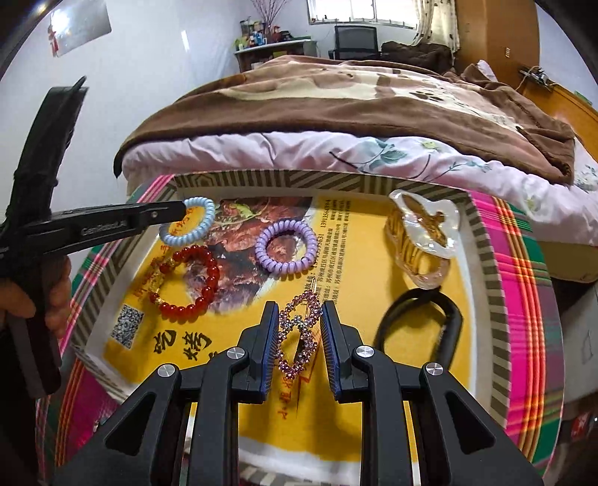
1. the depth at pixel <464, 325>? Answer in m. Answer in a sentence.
The depth of pixel <464, 325> is 0.130 m.
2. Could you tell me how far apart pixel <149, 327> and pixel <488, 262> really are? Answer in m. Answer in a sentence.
The Euclidean distance from pixel <149, 327> to pixel <488, 262> measures 0.277 m.
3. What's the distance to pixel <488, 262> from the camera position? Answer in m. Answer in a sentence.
By my estimate, pixel <488, 262> is 0.128 m from the camera.
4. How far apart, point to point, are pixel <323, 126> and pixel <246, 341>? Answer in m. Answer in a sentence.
A straight line from pixel <323, 126> to pixel <246, 341> would be 0.472 m long.
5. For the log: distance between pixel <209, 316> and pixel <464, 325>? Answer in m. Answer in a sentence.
Measured in 3D, the distance from pixel <209, 316> to pixel <464, 325> is 0.192 m.
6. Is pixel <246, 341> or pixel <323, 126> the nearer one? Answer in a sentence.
Of pixel <246, 341> and pixel <323, 126>, nearest the camera position is pixel <246, 341>.
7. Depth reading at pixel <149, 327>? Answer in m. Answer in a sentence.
By my estimate, pixel <149, 327> is 0.159 m from the camera.
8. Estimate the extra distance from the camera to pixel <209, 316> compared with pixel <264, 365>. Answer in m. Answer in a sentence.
The front-to-back separation from pixel <264, 365> back to pixel <209, 316> is 0.088 m.
